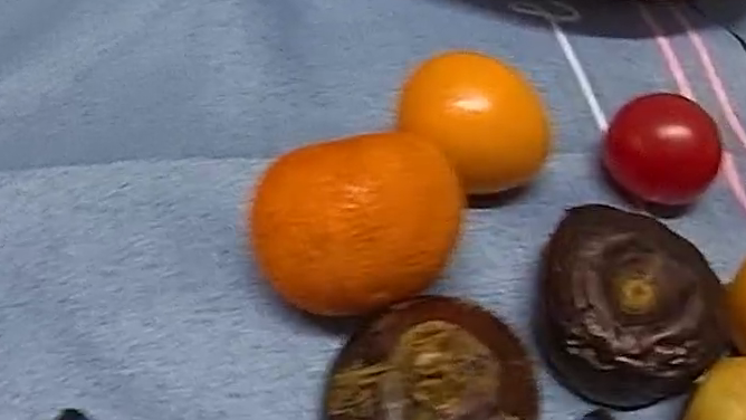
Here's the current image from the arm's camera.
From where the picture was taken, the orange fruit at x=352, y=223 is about 12.4 centimeters away.
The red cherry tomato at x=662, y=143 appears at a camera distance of 15.5 centimeters.
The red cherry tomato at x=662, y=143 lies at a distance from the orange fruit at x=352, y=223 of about 8.7 centimeters.
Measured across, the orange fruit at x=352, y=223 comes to 4.2 centimeters.
